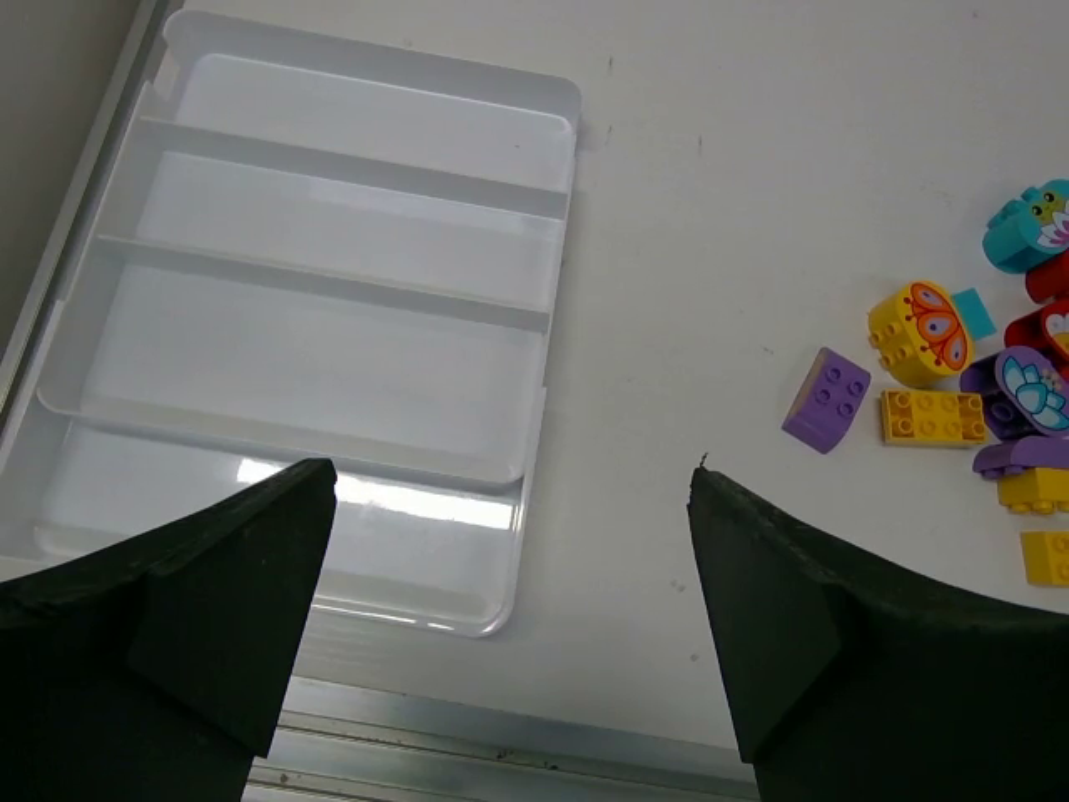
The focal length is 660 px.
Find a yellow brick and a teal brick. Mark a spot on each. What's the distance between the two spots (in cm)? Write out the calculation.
Yellow brick: pixel (1046, 557), depth ≈ 39.0 cm
Teal brick: pixel (1023, 229), depth ≈ 42.5 cm
Difference in the image plane ≈ 20.7 cm
Depth difference = 42.5 - 39.0 = 3.5 cm
Straight-line distance = √(difference in the image plane² + depth difference²) = √(20.7² + 3.5²) = 21.0 cm
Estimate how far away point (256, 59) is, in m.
0.436
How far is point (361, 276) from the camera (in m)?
0.404
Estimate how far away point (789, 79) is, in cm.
47.4
